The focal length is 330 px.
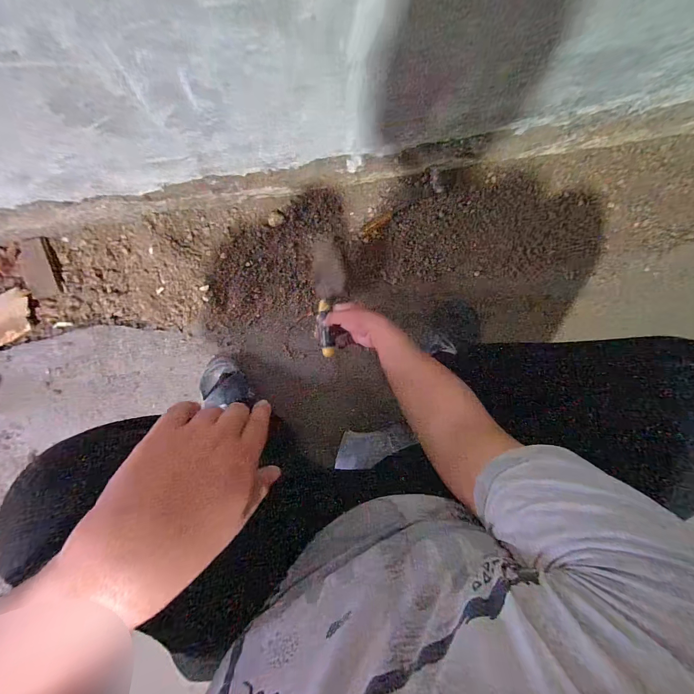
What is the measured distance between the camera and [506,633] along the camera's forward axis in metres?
0.192

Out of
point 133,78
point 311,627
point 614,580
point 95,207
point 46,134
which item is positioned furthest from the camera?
point 95,207

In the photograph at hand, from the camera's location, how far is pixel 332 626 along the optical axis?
251 millimetres

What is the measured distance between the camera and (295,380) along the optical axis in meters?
0.784

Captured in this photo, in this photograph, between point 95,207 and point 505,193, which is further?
point 505,193

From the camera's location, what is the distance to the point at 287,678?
22.9 centimetres

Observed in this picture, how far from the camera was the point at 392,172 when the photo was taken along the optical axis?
73.4 centimetres

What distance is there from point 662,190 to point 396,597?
43.26 inches

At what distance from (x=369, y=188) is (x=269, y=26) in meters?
0.447

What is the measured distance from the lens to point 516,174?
31.77 inches

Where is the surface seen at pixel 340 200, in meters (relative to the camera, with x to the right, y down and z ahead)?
(-0.015, -0.349, 0.784)

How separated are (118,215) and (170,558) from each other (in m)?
0.758

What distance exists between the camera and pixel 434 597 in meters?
0.237

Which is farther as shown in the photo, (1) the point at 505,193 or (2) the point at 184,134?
(1) the point at 505,193

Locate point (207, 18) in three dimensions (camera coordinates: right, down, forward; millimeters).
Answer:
(-139, -330, 329)

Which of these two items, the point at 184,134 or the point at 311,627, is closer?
the point at 311,627

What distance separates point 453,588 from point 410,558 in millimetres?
60

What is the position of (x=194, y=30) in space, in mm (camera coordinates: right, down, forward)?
(-157, -327, 338)

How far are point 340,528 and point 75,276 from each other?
0.839 metres

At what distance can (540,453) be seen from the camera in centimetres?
32.7

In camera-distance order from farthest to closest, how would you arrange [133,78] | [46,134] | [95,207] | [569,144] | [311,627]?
[569,144]
[95,207]
[46,134]
[133,78]
[311,627]

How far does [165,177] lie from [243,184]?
15.8 cm

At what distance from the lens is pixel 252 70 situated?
401 mm
